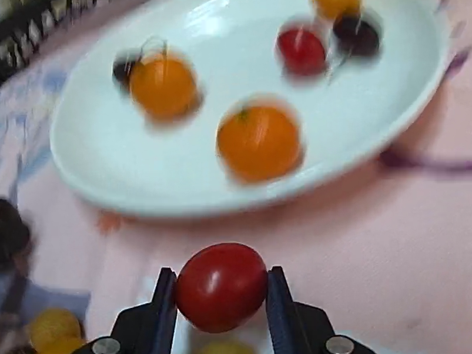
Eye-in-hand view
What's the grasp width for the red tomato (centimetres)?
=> 3.2 centimeters
